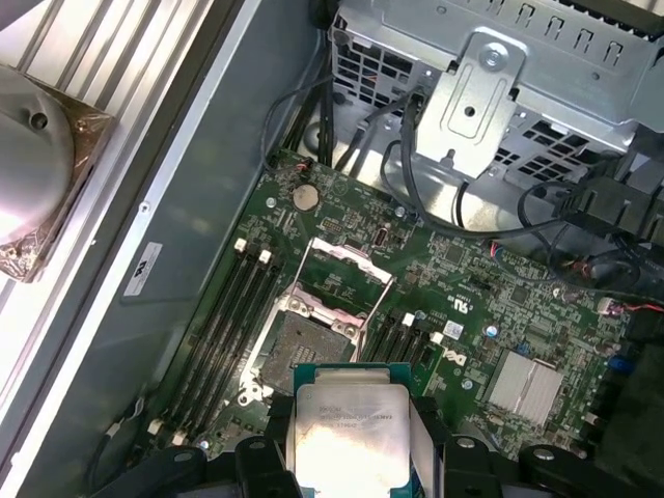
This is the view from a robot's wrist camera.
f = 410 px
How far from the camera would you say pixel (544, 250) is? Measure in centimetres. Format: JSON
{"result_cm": 32.7}
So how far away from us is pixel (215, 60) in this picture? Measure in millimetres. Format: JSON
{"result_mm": 177}
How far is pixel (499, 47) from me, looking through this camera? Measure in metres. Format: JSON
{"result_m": 0.244}
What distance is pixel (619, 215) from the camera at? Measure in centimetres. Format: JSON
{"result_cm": 24.3}
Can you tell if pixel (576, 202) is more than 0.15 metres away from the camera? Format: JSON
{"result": true}
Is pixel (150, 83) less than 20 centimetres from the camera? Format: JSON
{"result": false}
